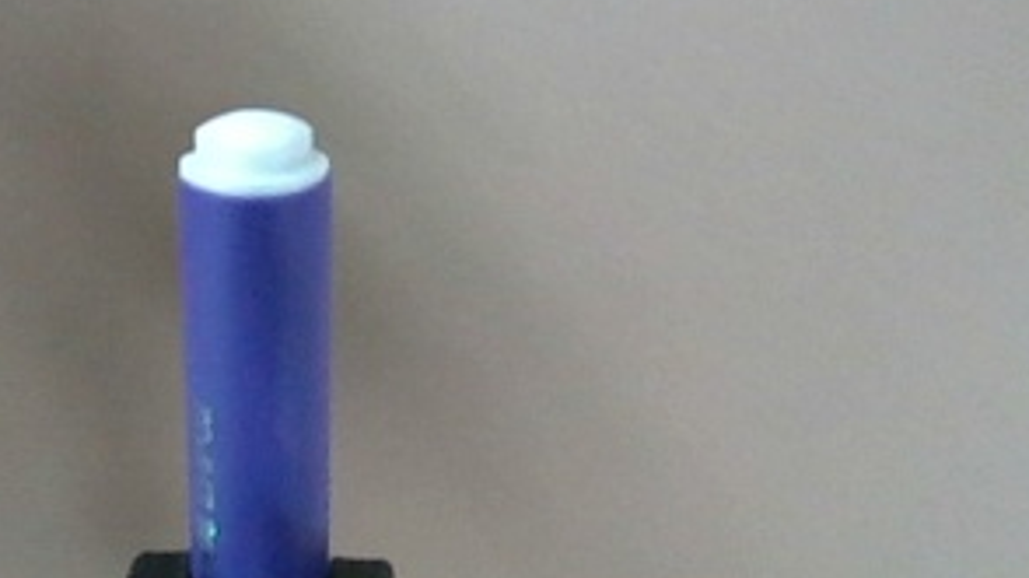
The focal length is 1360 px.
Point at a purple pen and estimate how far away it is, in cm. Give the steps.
Location: (250, 180)
Opposite edges: (194, 530), (327, 530)
Size in the image = 327 - 194 = 133 px
Physical size ~ 1.4 cm
Distance from the camera = focal length * physical size / size in the image = 1360 * 1.4 / 133 = 14.3 cm
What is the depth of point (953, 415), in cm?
30.3
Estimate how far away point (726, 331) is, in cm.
29.7
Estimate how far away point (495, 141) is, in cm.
28.7
